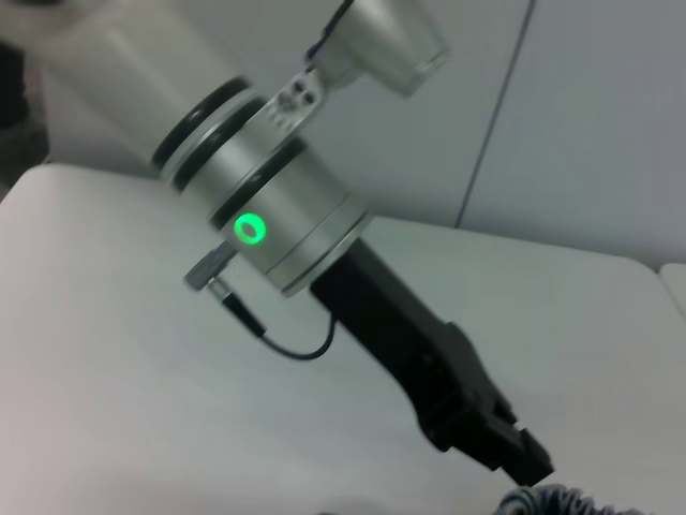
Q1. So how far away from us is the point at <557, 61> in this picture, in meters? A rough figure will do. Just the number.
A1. 0.55

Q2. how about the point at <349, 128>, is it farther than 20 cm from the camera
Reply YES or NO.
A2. YES

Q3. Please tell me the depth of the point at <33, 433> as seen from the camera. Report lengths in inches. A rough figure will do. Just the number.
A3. 15

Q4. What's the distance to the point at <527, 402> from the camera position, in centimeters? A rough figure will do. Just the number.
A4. 47

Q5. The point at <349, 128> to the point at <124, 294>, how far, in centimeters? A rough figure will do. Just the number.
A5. 25

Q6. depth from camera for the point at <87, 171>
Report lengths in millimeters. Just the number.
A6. 586

